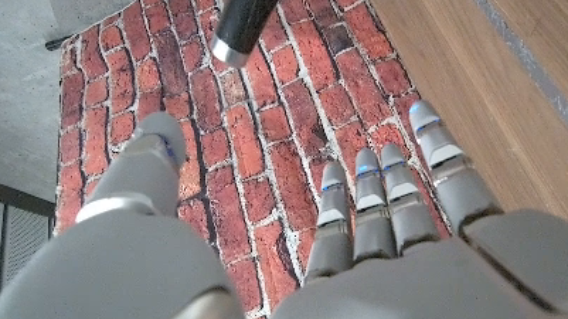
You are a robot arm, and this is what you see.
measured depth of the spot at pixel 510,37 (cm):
32.6
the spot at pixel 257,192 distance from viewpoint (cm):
64.0
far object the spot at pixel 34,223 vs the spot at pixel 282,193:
spot at pixel 34,223
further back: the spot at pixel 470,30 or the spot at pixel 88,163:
spot at pixel 88,163
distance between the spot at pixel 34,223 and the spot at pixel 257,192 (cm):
144.4
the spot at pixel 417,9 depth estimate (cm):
52.8
